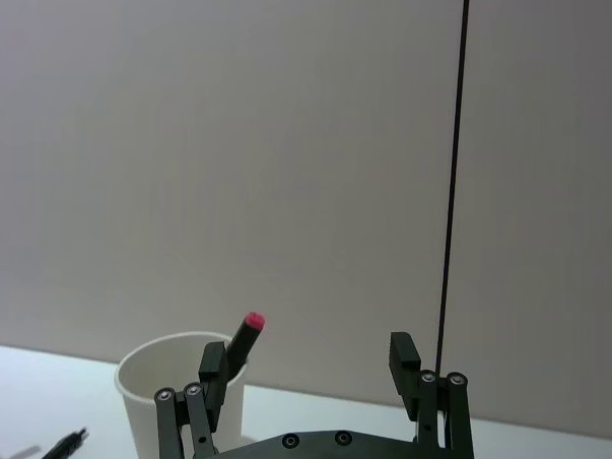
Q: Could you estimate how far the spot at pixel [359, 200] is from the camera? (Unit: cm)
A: approximately 36.8 cm
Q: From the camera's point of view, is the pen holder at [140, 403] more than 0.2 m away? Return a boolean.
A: true
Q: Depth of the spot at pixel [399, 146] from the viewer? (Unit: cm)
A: approximately 34.8 cm
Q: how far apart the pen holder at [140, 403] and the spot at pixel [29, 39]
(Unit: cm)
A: approximately 38.9 cm
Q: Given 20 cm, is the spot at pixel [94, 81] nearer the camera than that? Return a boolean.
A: false
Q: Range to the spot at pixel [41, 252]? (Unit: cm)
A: approximately 47.1 cm
